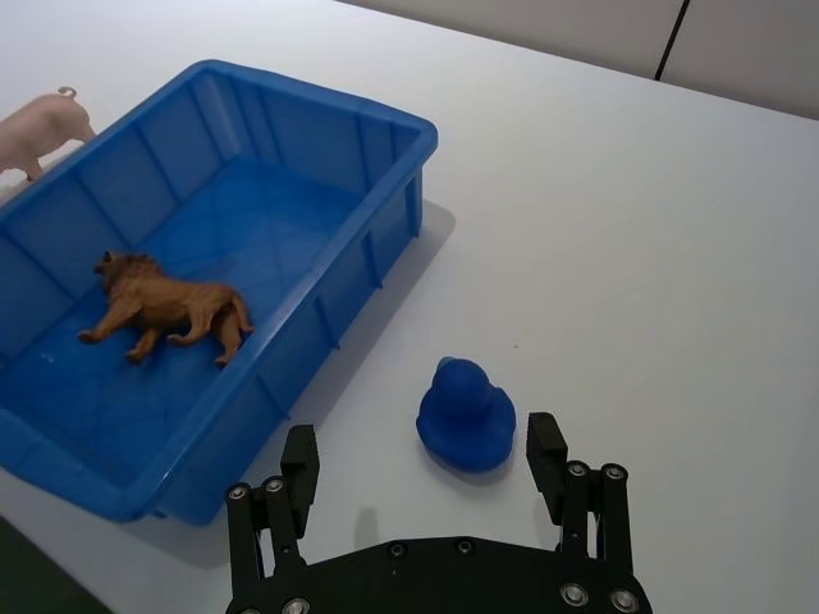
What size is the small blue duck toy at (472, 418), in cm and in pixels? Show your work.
Real span ≈ 4.5 cm
Opposite edges: (423, 397), (512, 436)
Span in the image = √((512 − 423)² + (436 − 397)²) = 97 px
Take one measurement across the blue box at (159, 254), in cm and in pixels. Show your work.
Real span ≈ 17.9 cm
Opposite edges: (46, 174), (318, 366)
Span in the image = √((318 − 46)² + (366 − 174)²) = 333 px
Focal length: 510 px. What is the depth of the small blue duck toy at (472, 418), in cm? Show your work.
Depth = focal length × real span ÷ span in the image = 510 × 4.5 ÷ 97 = 23.7 cm
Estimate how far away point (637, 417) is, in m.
0.26
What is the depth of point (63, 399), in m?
0.27
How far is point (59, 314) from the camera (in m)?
0.30
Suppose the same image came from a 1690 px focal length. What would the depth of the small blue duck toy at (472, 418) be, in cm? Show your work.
Depth = focal length × real span ÷ span in the image = 1690 × 4.5 ÷ 97 = 78.4 cm
